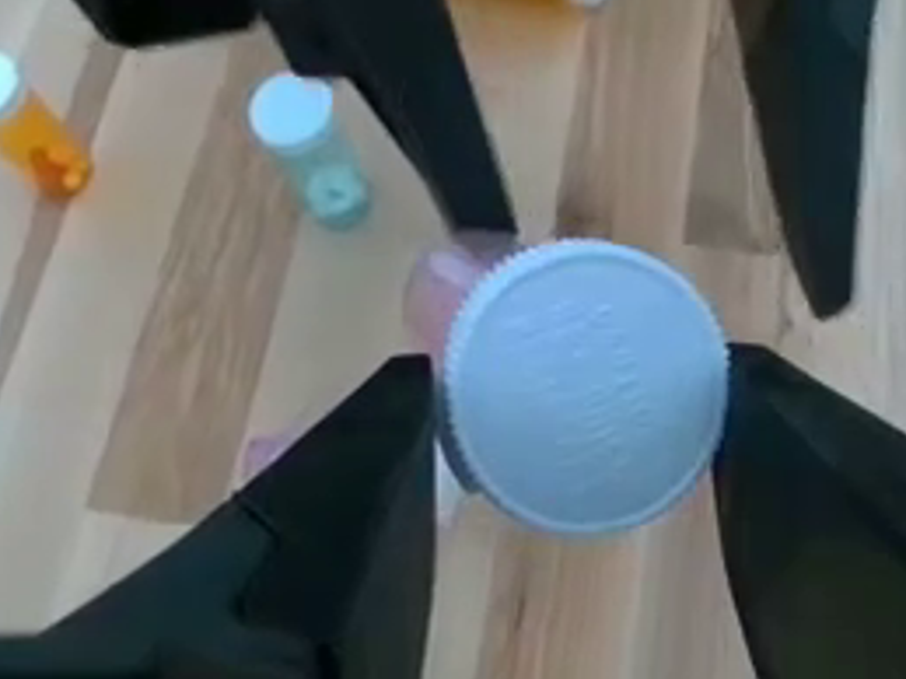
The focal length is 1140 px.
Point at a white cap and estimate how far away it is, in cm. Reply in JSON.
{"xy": [589, 358], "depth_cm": 9.7}
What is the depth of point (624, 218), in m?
0.381
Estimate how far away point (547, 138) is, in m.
0.400
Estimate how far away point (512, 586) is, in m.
0.333
